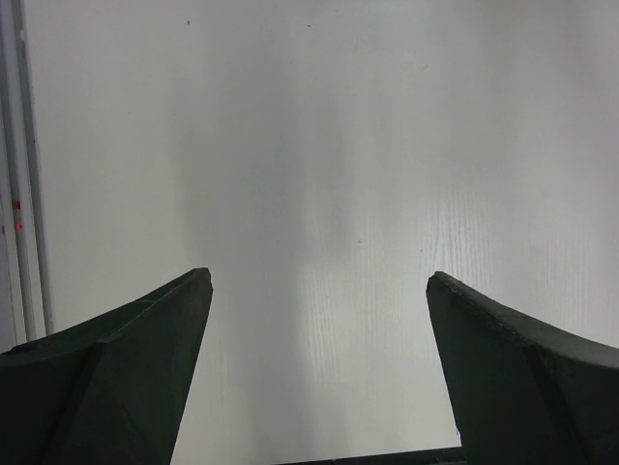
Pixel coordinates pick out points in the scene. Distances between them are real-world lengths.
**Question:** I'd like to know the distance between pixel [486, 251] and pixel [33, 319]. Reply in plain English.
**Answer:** They're about 0.444 metres apart.

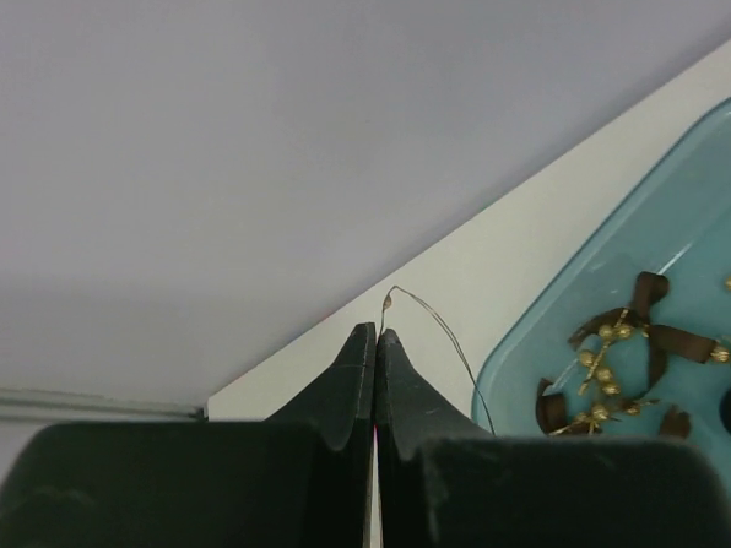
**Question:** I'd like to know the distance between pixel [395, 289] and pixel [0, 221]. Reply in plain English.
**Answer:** They're about 0.386 metres apart.

